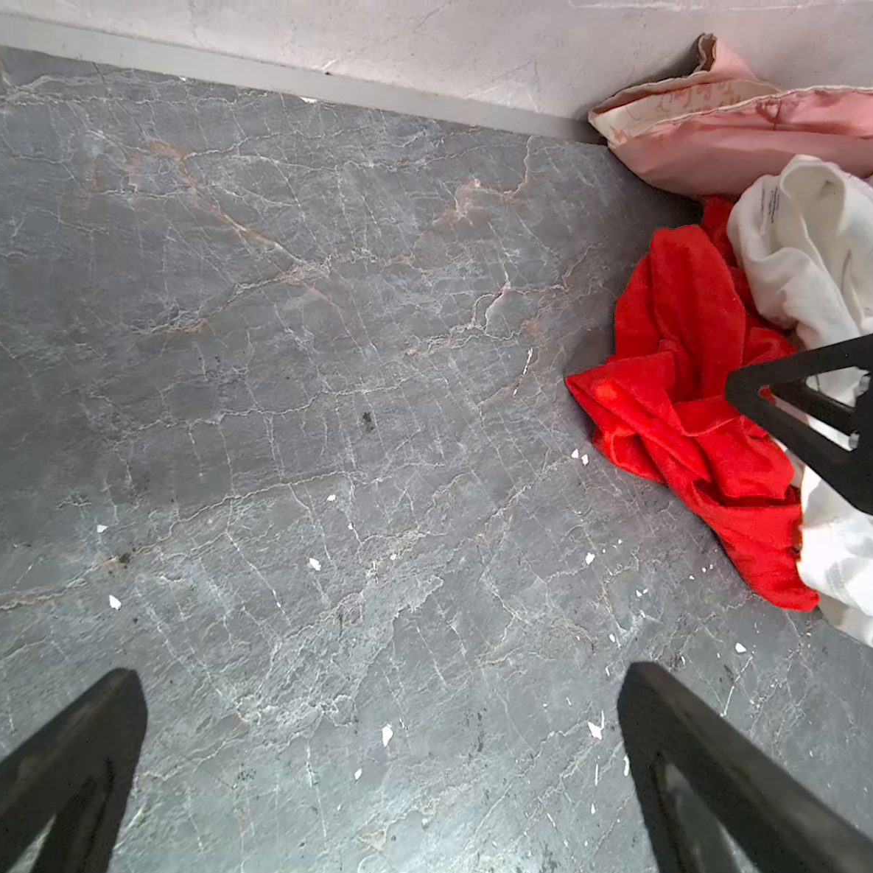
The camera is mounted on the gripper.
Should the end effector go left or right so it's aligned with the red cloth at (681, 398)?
Right.

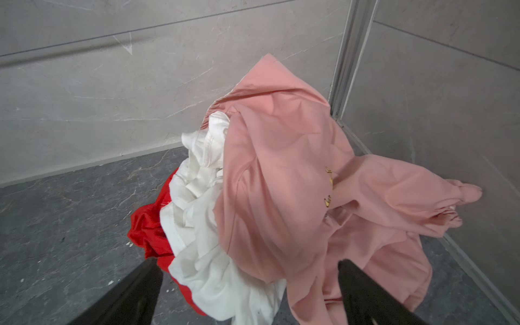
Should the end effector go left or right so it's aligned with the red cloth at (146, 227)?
Left.

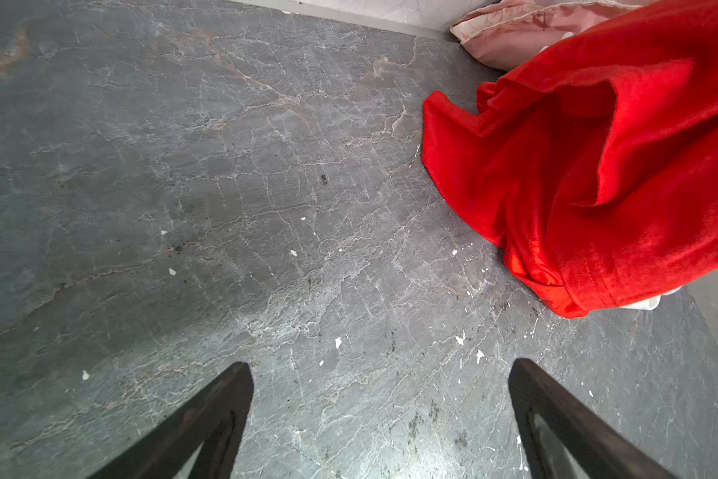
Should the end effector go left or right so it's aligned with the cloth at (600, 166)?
Right.

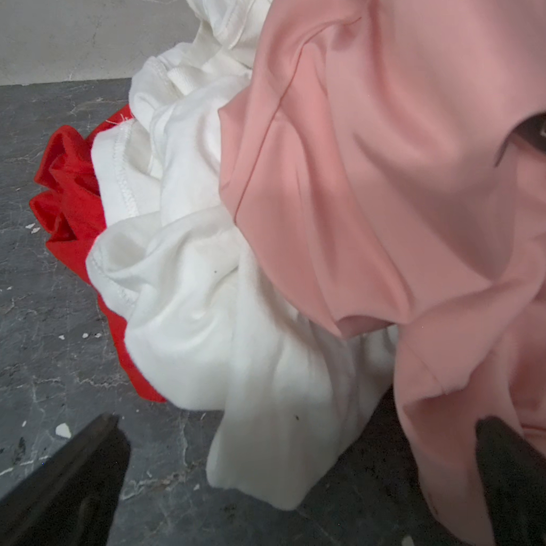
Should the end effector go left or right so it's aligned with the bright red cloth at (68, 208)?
Left.

